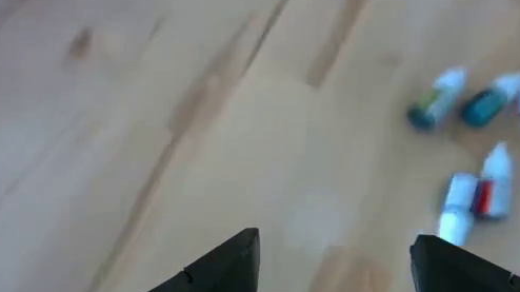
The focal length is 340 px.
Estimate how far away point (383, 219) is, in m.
0.202
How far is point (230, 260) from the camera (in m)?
0.080
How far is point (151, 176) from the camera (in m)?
0.181
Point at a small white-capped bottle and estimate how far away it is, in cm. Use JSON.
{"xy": [493, 194], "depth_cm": 19.9}
